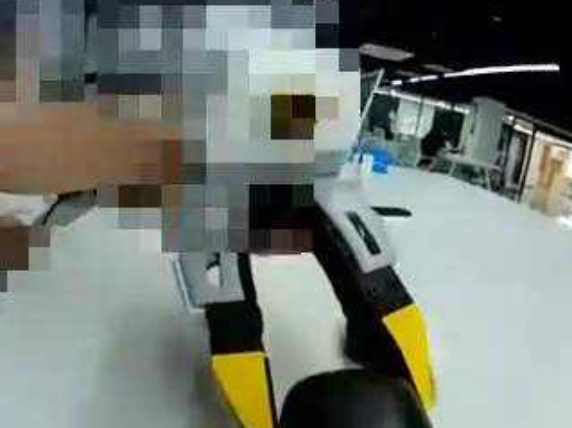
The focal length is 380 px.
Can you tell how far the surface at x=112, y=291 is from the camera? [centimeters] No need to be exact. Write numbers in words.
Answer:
thirty-one centimetres
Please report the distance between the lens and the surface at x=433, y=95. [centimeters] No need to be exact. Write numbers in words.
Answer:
five hundred fifty-nine centimetres
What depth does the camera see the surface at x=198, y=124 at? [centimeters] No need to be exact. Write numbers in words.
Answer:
thirteen centimetres
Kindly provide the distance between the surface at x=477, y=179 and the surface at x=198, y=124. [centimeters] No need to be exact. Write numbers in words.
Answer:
five hundred seventy-two centimetres
